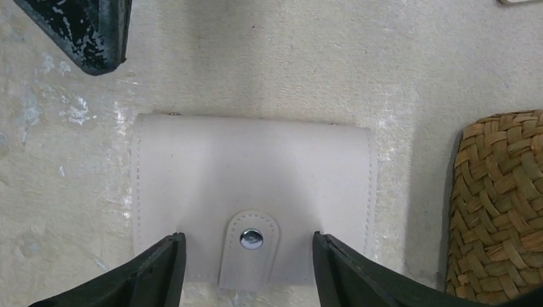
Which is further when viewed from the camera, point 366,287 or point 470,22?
point 470,22

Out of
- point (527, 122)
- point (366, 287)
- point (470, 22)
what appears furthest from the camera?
point (470, 22)

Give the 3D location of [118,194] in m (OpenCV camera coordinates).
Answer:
(-0.076, 0.020, 0.172)

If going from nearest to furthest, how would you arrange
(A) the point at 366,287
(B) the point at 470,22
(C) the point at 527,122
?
(A) the point at 366,287 < (C) the point at 527,122 < (B) the point at 470,22

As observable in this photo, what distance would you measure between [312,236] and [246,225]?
2.9 centimetres

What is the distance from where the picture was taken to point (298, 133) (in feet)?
0.517

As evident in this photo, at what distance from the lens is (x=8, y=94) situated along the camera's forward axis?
162mm

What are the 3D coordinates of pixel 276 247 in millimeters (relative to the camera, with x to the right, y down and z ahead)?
(2, 41, 152)

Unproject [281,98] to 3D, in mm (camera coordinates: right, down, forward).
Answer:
(5, -26, 169)

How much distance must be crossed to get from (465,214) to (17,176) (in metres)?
0.215

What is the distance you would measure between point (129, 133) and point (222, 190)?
0.057m

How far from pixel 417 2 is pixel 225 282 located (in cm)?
15.3

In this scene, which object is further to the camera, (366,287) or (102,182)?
(102,182)

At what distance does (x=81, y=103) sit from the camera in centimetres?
16.4

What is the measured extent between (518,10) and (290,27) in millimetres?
105

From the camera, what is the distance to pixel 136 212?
0.486ft

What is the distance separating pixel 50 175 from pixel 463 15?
211 mm

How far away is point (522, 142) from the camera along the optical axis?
0.457 feet

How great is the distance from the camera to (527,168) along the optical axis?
133 millimetres

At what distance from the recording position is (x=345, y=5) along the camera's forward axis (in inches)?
6.48

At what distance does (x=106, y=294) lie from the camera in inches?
2.94

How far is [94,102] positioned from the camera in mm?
165
